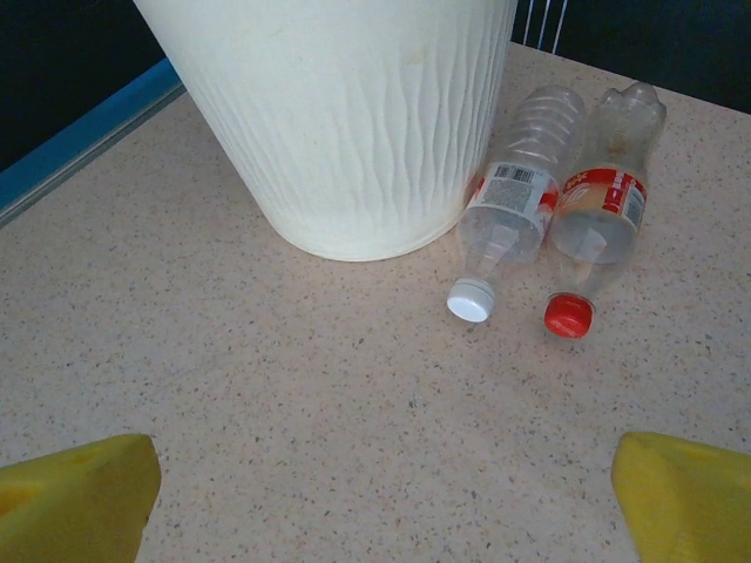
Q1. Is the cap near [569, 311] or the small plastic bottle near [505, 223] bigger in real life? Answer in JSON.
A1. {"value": "small plastic bottle"}

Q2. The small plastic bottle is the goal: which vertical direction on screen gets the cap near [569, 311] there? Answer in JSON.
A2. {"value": "up"}

